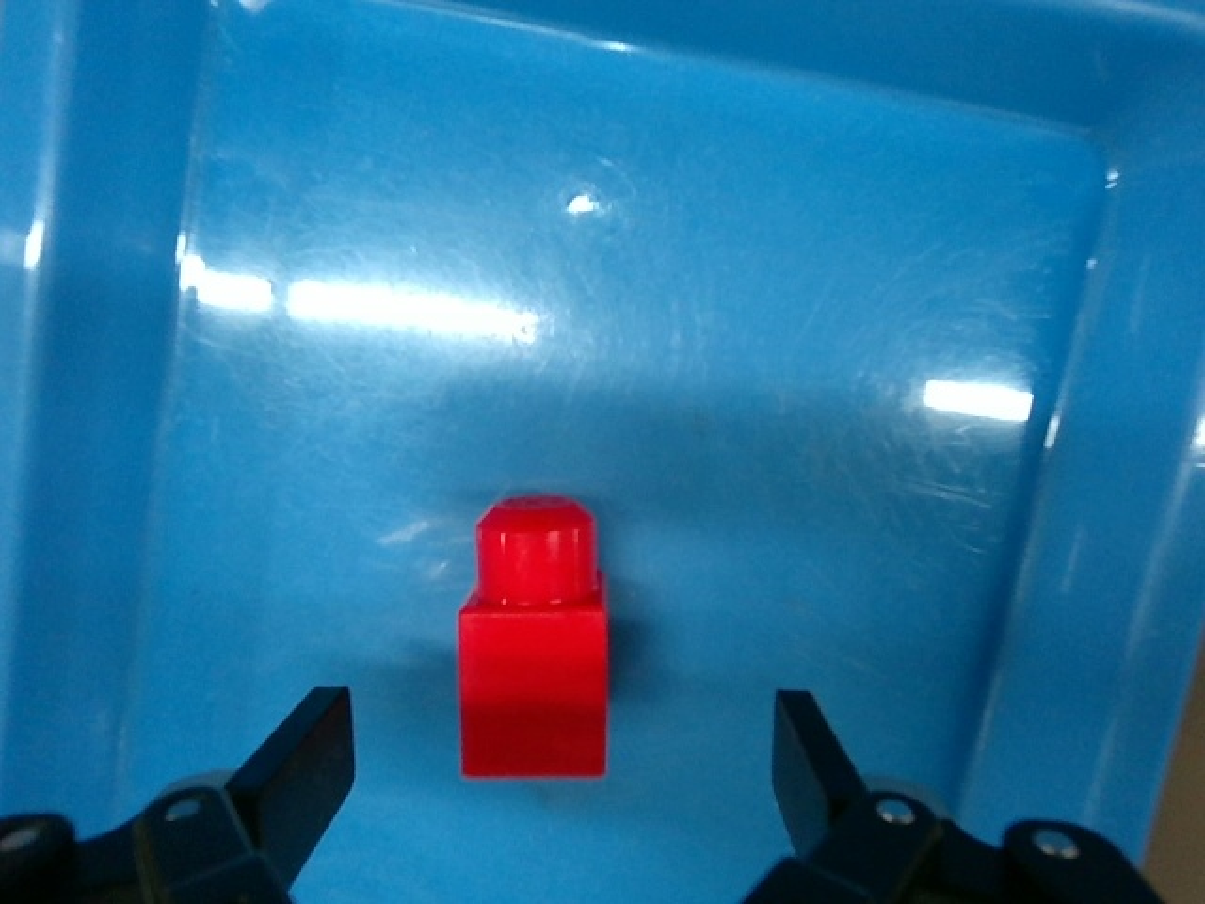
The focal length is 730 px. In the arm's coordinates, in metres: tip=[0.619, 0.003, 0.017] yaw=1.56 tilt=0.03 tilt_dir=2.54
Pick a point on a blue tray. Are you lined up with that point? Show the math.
Blue tray: at (818, 287)
Going straight down, the gripper lands at: (562, 736)
Error right in the picture ≈ 0.063 m
Error up in the picture ≈ 0.103 m
Picture right, in the arm's axes = (cos(yaw), sin(yaw)) = (cos(1.56), sin(1.56)) = (0.011, 1.000)
Picture up, in the arm's axes = (-sin(yaw), cos(yaw)) = (-1.000, 0.011)
Move = error right × picture right + error up × picture up = 0.063 × (0.011, 1.000) + 0.103 × (-1.000, 0.011) = (-0.102, 0.064) m
New position = tip + move = (0.619, 0.003) + (-0.102, 0.064) = (0.517, 0.067) m
Distance to move = √((-0.102)² + 0.064²) = 0.120 m
Lined up (within 0.02 m)? 0.120 ≥ 0.02, so no
